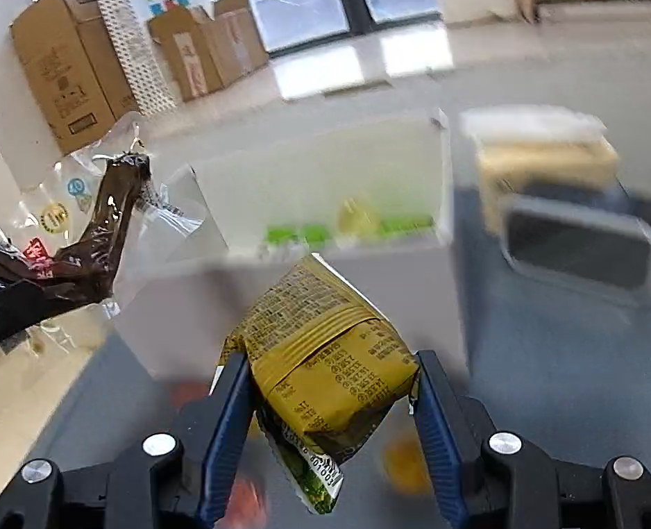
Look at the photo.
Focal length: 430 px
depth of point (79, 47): 28.4 inches
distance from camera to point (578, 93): 16.8 inches
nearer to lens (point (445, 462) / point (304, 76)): Point (445, 462)
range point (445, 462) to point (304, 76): 26.9 inches
